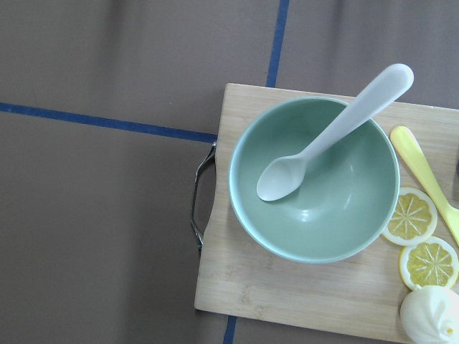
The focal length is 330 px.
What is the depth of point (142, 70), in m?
0.37
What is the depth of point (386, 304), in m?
0.33
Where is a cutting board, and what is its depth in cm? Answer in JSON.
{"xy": [353, 297], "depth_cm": 33.4}
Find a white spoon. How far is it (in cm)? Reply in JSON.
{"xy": [281, 178], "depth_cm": 30.8}
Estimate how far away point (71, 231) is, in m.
0.37
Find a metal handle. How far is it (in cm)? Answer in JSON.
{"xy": [209, 159], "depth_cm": 35.9}
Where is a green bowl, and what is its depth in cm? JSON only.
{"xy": [341, 207], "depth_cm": 30.6}
